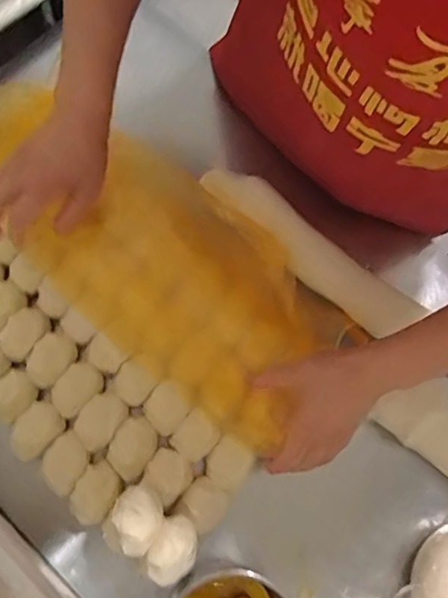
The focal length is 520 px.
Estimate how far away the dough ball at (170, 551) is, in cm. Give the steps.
Endpoints: (191, 521), (156, 584)
Physical size ~ 7.0 cm
Size in the image = sqrt((191 - 156)**2 + (584 - 521)**2) = 72 px
Distance = focal length * physical size / size in the image = 520 * 7.0 / 72 = 50.6 cm
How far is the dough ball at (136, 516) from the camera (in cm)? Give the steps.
Endpoints: (153, 489), (117, 552)
Physical size ~ 7.1 cm
Size in the image = sqrt((153 - 117)**2 + (552 - 489)**2) = 73 px
Distance = focal length * physical size / size in the image = 520 * 7.1 / 73 = 50.6 cm
